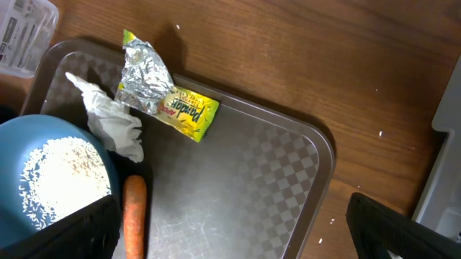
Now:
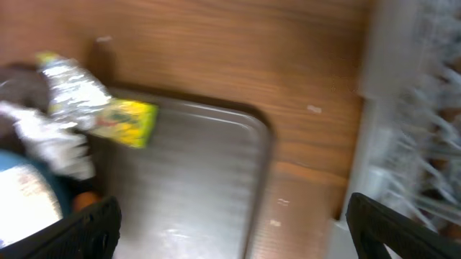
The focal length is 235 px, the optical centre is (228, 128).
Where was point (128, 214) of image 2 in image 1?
[171, 204]
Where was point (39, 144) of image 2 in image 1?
[100, 119]
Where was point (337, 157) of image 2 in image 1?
[394, 186]
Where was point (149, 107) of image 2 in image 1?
[210, 102]
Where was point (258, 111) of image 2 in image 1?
[322, 125]
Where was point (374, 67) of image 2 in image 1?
[455, 103]
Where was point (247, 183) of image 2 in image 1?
[297, 194]
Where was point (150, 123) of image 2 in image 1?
[208, 117]
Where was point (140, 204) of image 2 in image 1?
[185, 196]
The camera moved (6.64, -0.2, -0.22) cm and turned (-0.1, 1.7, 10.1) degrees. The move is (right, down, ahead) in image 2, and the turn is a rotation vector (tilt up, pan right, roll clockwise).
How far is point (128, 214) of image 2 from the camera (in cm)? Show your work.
Match in image 1: (171, 204)
Lens distortion: small
With the camera's turn undone = (171, 204) rotated by (0.1, -1.7, -10.1) degrees = (178, 214)
Shift in x = 178 - 128 = 50 px
Pixels from centre = 178 - 228 = -50 px
Depth = (focal length * move right - pixels from centre * move ahead) / shift = (235 * 6.64 - (-50) * (-0.22)) / 50 = (1560.4 - 11) / 50 = 1549.4 / 50 = 31.0 cm
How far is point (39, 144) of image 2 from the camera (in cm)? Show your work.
Match in image 1: (100, 119)
Lens distortion: small
With the camera's turn undone = (100, 119) rotated by (0.1, -1.7, -10.1) degrees = (91, 142)
Shift in x = 91 - 39 = 52 px
Pixels from centre = 91 - 228 = -137 px
Depth = (focal length * move right - pixels from centre * move ahead) / shift = (235 * 6.64 - (-137) * (-0.22)) / 52 = (1560.4 - 30.14) / 52 = 1530.26 / 52 = 29.4 cm
